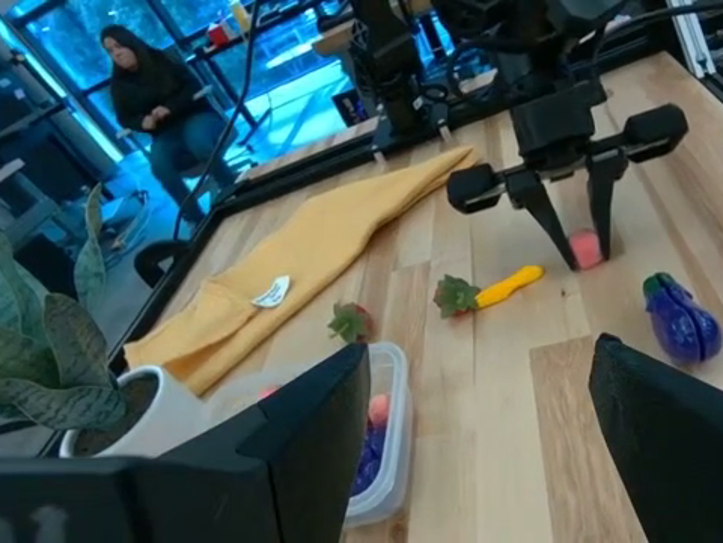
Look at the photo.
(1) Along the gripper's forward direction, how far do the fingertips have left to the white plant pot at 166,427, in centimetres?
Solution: Approximately 21.8 centimetres.
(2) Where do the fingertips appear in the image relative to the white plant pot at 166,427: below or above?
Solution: Above.
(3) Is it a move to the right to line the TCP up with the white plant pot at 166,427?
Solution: No.
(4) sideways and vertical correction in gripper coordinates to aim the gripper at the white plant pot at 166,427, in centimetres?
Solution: 21.8 centimetres to the left, 18.4 centimetres down.
